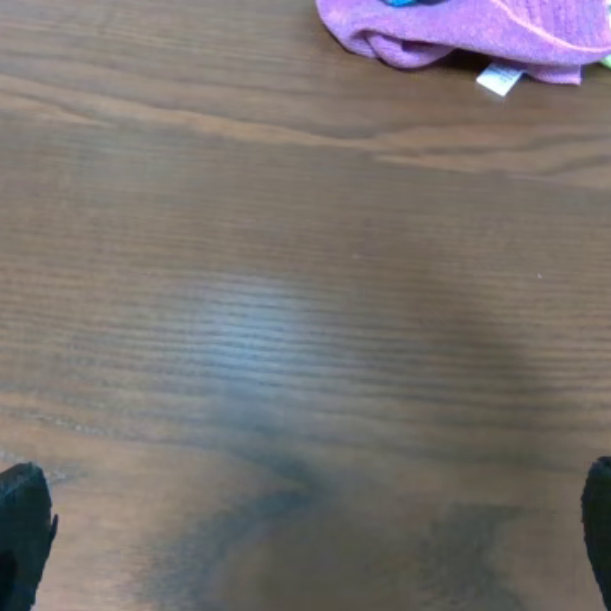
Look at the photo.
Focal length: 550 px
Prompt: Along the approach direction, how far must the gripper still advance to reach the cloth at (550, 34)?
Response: 11.6 inches

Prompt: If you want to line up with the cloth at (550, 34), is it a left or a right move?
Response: right

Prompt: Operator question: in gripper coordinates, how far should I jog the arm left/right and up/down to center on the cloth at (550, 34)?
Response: right by 5.7 inches and up by 3.2 inches

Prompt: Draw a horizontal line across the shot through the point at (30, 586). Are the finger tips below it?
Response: no

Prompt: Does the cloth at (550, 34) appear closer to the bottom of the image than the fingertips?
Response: no

